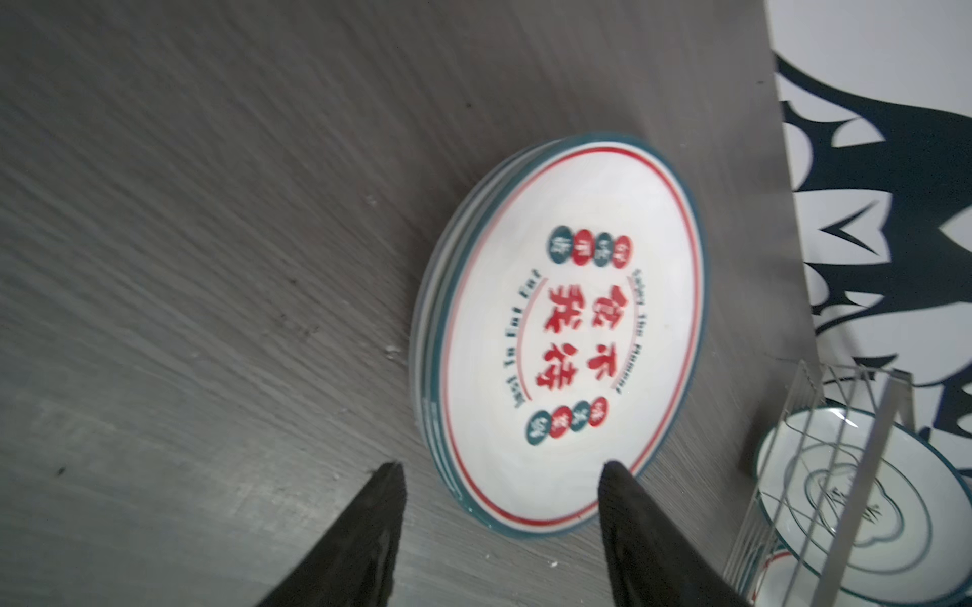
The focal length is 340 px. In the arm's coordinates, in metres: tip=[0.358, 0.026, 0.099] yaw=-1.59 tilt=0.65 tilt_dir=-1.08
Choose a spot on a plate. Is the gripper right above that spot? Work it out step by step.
Plate: pixel (565, 332)
Spot straight below the gripper: (429, 413)
Offset right in the picture ≈ 0.089 m
Offset up in the picture ≈ 0.013 m
Picture right, in the arm's axes = (cos(yaw), sin(yaw)) = (cos(-1.59), sin(-1.59)) = (-0.019, -1.000)
Picture up, in the arm's axes = (-sin(yaw), cos(yaw)) = (1.000, -0.019)
Move = offset right × picture right + offset up × picture up = 0.089 × (-0.019, -1.000) + 0.013 × (1.000, -0.019) = (0.011, -0.089) m
New position = tip + move = (0.358, 0.026) + (0.011, -0.089) = (0.369, -0.063) m
Distance to move = √(0.011² + (-0.089)²) = 0.090 m
Lined up (within 0.02 m)? 0.090 ≥ 0.02, so no
